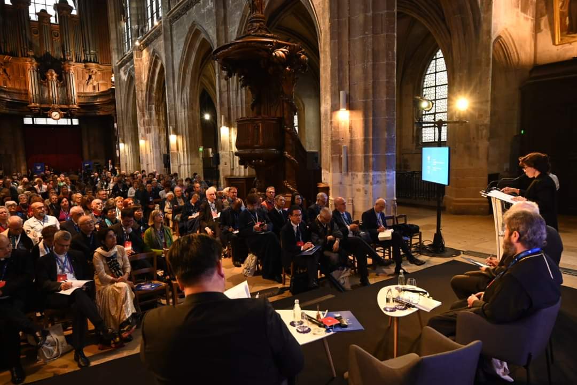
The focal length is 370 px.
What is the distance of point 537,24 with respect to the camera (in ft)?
37.1

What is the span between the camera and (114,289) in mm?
3938

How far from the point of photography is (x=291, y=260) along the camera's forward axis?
5145mm

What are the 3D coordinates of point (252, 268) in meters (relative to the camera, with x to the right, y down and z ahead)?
(-0.56, 1.19, 5.83)

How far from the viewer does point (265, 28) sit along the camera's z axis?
26.1 ft

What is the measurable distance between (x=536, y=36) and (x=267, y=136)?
9.30 metres

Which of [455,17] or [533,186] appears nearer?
[533,186]

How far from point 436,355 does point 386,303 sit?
4.96 feet

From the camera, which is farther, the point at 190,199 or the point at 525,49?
the point at 525,49

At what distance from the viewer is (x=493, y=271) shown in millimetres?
3582

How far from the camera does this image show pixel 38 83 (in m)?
23.9

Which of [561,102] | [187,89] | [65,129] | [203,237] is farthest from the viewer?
[65,129]

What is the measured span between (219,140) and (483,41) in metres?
8.93

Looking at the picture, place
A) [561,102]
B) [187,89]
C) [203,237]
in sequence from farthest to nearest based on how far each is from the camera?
[187,89] → [561,102] → [203,237]

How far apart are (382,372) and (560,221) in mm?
9906

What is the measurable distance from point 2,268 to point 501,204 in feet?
19.6

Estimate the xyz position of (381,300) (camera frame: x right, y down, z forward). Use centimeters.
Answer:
(87, 101, 346)

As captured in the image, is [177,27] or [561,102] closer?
[561,102]

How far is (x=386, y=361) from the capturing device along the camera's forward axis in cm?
229

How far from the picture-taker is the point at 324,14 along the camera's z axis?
855 cm

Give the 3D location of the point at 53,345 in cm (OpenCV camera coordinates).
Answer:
(-237, 155, 373)

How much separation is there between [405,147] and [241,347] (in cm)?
1655

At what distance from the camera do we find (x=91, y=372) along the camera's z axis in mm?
3348
